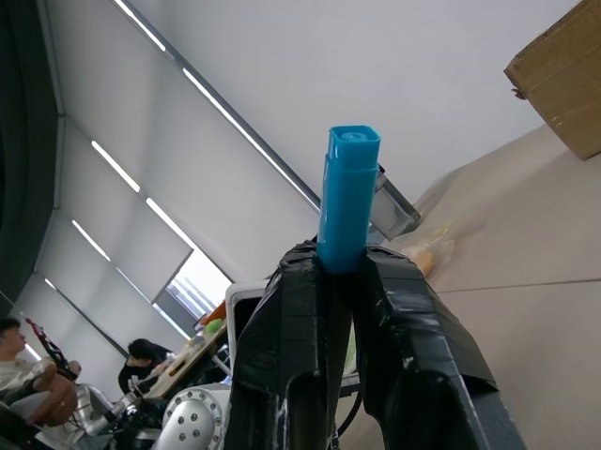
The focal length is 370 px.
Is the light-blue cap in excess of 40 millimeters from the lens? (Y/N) Y
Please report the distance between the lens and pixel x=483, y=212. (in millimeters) roughly 485 millimeters
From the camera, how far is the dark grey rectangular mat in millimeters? There isn't a dark grey rectangular mat in this view.
